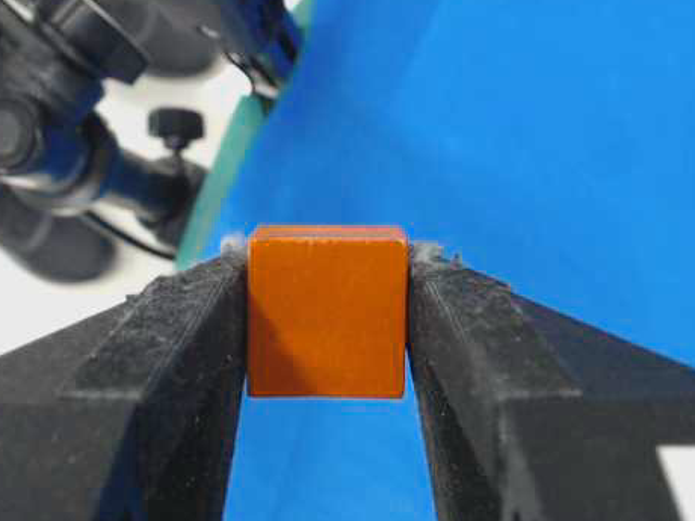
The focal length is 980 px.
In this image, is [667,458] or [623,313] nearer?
[667,458]

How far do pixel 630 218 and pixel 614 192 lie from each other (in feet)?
0.04

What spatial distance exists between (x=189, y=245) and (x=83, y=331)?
0.992 ft

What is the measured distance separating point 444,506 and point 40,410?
0.200 feet

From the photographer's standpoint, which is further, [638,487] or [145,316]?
[145,316]

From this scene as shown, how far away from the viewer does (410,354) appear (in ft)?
0.48

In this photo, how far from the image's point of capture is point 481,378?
102 mm

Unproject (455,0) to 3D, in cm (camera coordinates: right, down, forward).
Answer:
(4.8, -11.4, 43.0)

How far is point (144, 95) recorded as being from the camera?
1.22 metres

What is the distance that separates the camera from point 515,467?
3.41 inches

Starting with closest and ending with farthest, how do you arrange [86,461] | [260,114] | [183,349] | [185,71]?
[86,461] → [183,349] → [260,114] → [185,71]

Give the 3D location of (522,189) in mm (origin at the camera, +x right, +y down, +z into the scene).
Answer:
(75, -31, 424)

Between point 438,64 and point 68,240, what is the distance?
93.5 centimetres

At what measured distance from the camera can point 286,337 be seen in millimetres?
139

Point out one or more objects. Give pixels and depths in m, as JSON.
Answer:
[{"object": "block", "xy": [328, 310], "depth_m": 0.138}]

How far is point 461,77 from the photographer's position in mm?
428

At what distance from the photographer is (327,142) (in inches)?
16.50

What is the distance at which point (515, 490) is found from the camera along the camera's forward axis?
0.09m
